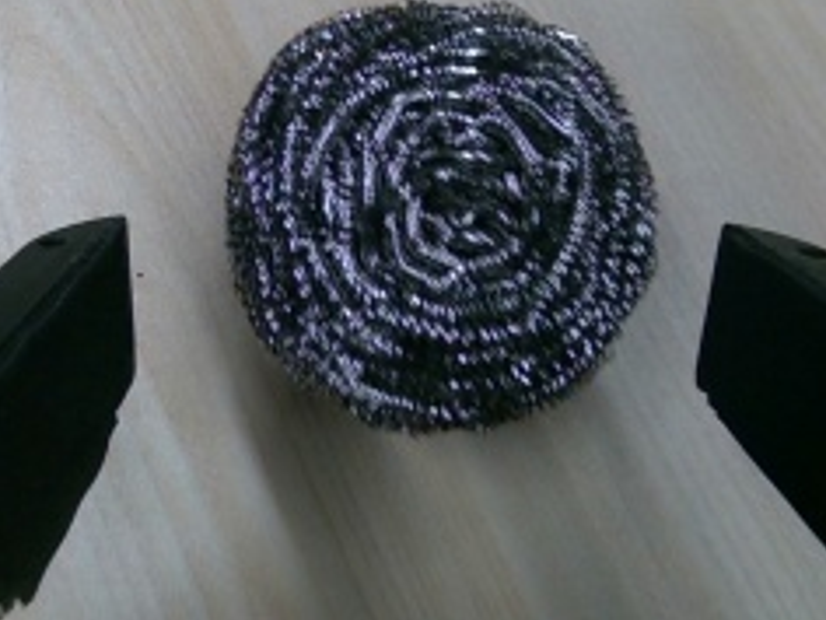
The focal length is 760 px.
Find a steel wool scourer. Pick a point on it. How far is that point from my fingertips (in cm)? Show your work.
Where the fingertips would meet: at (401, 247), depth ≈ 11.2 cm
Steel wool scourer: at (442, 215), depth ≈ 10.2 cm
Forward = object depth - fingertip depth = 10.2 - 11.2 = -1.0 cm
Right of the fingertips ≈ 0.5 cm
Down from the fingertips ≈ -0.5 cm
Straight-line distance = √(forward² + right² + down²) = √((-1.0)² + 0.5² + (-0.5)²) = 1.2 cm
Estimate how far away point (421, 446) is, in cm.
12.8
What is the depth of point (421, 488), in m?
0.13
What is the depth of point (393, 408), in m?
0.10
